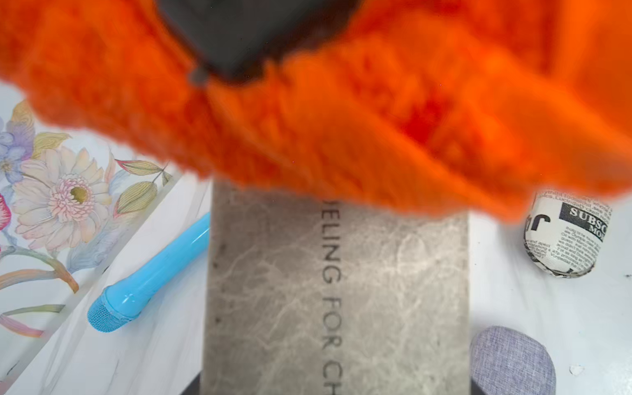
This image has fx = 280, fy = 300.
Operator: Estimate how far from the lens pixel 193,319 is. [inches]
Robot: ~13.3 inches.
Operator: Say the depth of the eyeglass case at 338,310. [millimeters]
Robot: ~65 millimeters.
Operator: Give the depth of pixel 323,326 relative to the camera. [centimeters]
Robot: ~6.5 centimeters.
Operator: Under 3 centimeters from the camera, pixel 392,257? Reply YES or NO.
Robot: NO.
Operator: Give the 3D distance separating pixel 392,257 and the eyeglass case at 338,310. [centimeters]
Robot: ~1.8 centimeters.
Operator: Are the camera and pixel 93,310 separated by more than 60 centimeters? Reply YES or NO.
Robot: NO.
